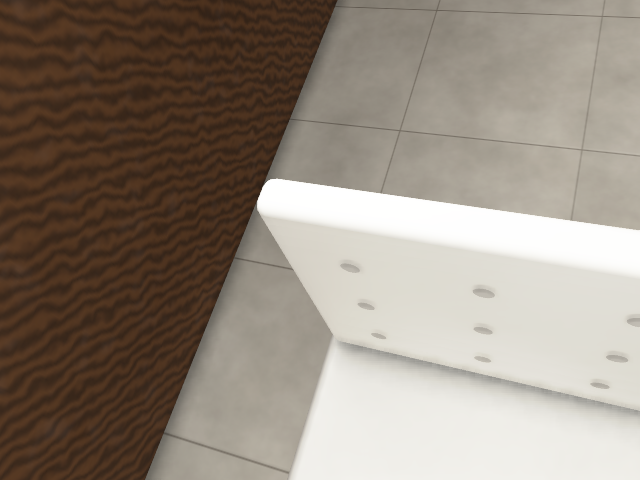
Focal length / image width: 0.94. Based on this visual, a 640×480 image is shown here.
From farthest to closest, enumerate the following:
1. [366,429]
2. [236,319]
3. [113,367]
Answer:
[236,319] > [113,367] > [366,429]

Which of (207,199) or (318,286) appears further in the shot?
(207,199)

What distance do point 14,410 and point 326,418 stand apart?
49.6 centimetres

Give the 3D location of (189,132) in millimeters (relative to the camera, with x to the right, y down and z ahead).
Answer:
(-271, -223, 1260)

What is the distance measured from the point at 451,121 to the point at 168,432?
3.411ft

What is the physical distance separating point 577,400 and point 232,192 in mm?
948

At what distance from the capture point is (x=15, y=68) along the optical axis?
2.748ft

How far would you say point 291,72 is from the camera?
1677mm

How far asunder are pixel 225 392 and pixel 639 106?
1211 mm

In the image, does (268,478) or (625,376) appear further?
(268,478)

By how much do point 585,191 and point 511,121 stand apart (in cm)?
26.9

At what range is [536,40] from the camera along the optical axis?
65.41 inches

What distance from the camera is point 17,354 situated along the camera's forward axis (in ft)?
3.034

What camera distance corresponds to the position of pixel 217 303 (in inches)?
58.87

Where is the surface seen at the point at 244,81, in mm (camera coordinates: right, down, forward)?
(-179, -376, 1440)

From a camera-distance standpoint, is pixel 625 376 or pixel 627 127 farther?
pixel 627 127

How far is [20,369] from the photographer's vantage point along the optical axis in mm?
935

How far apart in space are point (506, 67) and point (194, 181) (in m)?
0.909

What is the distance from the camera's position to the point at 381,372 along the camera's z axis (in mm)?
830

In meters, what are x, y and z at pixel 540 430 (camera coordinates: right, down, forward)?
(0.273, 0.236, 0.751)

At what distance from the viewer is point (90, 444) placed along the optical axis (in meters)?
1.124

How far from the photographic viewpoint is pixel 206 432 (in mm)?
1346

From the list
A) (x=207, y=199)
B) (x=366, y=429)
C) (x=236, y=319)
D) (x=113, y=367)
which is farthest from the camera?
(x=236, y=319)
